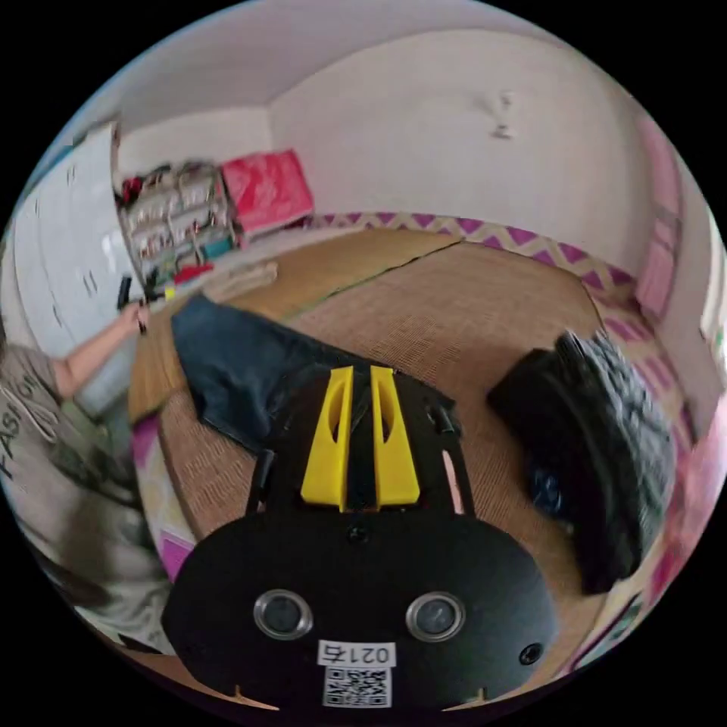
> Which sits in front relative to the camera, the surface at <339, 210> or the surface at <475, 225>?
The surface at <475, 225>
> Is the surface at <238, 239> less than 1 metre out from the lens? Reply YES or NO.
NO
> Depth of the surface at <245, 448> from the viewer?
0.35 metres
